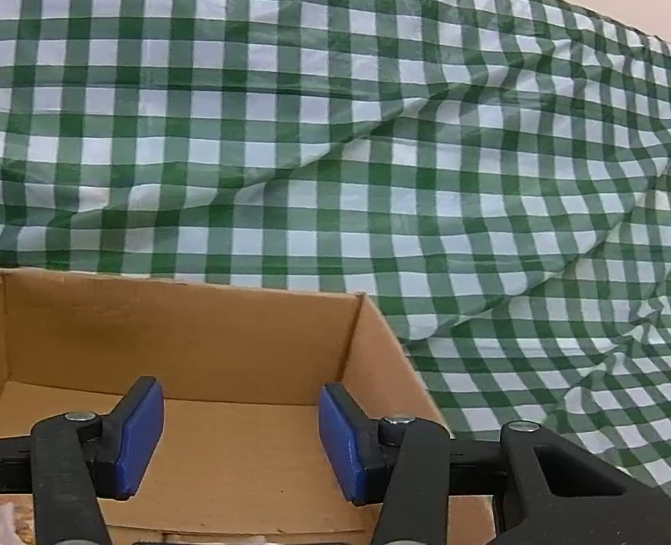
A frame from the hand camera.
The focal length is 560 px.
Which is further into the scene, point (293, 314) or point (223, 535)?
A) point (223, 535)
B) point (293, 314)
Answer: B
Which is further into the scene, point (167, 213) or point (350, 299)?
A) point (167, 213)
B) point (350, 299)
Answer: A
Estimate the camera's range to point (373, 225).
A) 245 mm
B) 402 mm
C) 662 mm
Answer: C
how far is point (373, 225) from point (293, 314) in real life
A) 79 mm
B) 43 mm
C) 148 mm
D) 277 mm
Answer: D
